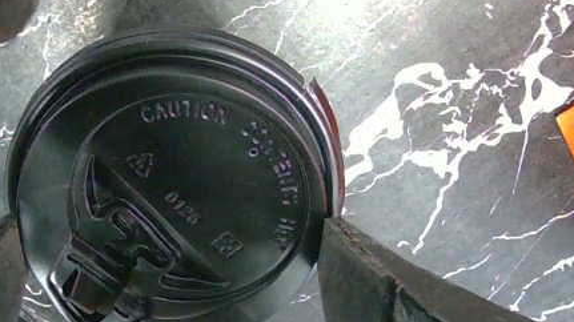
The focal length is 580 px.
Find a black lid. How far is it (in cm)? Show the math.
Pixel: (175, 160)
Edges: (9, 192), (341, 192)
Span in the image = 341 - 9 = 332 px
Physical span ≈ 8.4 cm
Depth = focal length × physical span / span in the image = 580 × 8.4 / 332 = 14.7 cm
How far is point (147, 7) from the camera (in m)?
0.223
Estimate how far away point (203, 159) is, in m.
0.139
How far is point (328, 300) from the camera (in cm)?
14.0
